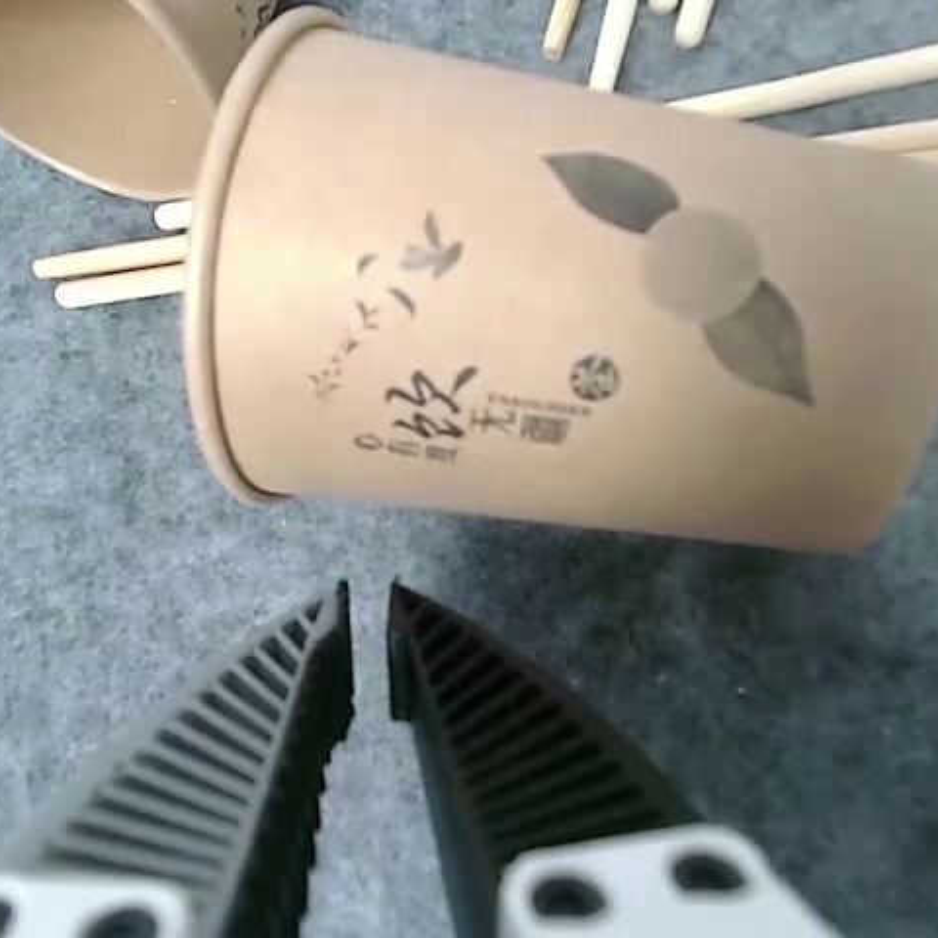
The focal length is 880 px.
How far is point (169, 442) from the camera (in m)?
0.171
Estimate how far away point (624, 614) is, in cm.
14.1
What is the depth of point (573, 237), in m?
0.091
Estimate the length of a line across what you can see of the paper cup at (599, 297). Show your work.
True size ≈ 4.9 cm
Edge pixels: (560, 523), (634, 101)
Size in pixels = √((634 − 560)² + (523 − 101)²) = 428 px
